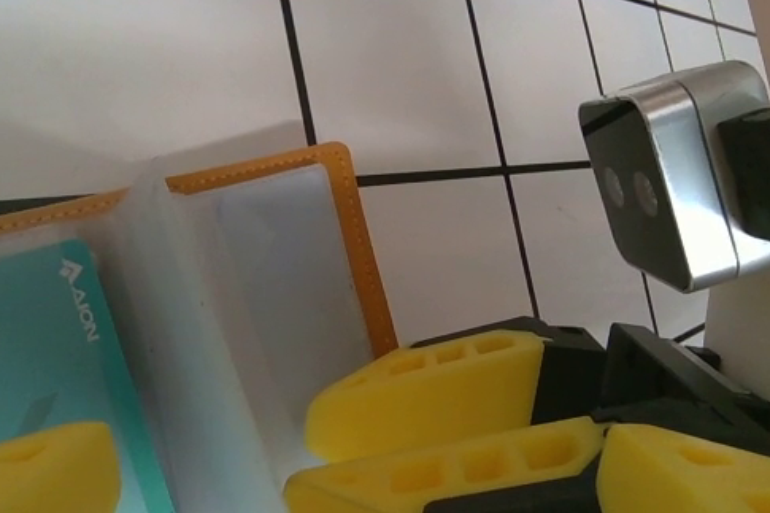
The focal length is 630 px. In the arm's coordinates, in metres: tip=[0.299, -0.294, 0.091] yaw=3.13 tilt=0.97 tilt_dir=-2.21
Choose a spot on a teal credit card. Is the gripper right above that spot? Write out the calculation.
Teal credit card: pixel (5, 348)
Where the gripper would land: (161, 432)
Gap right in the image ~ -0.035 m
Gap up in the image ~ 0.018 m
Image right, in the arm's axes = (cos(yaw), sin(yaw)) = (cos(3.13), sin(3.13)) = (-1.000, 0.012)
Image up, in the arm's axes = (-sin(yaw), cos(yaw)) = (-0.012, -1.000)
Move = gap right * image right + gap up * image up = -0.035 * (-1.000, 0.012) + 0.018 * (-0.012, -1.000) = (0.035, -0.018) m
New position = tip + move = (0.299, -0.294) + (0.035, -0.018) = (0.334, -0.312) m
Length of the move = sqrt(0.035**2 + (-0.018)**2) = 0.039 m
Lined up (within 0.02 m)? 0.039 >= 0.02, so no
